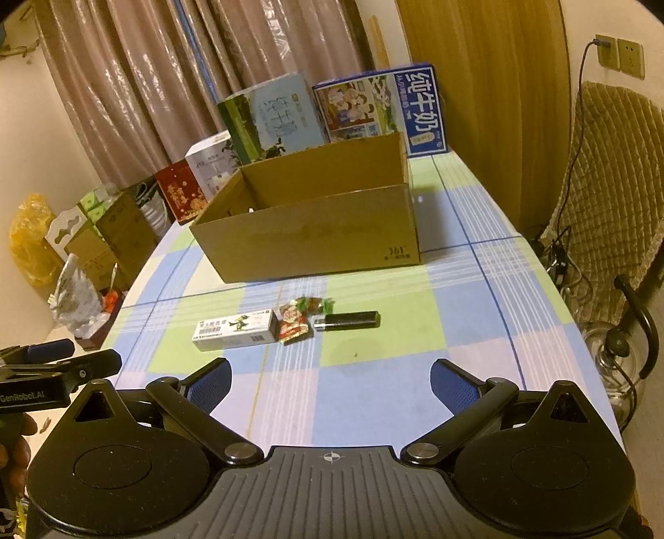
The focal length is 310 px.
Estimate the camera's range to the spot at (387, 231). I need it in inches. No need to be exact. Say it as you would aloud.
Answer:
Sixteen inches.
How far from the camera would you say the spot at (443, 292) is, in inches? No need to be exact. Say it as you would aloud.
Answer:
Fifteen inches.
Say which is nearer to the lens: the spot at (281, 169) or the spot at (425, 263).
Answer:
The spot at (425, 263).
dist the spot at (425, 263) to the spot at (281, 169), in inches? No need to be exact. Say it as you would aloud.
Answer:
Thirteen inches.
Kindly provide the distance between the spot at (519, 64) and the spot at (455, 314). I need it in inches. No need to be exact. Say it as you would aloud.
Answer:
Thirty inches.
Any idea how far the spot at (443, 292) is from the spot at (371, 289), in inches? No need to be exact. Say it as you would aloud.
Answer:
Four inches.
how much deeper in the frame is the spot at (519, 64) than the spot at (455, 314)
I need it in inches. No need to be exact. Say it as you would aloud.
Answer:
Eight inches.
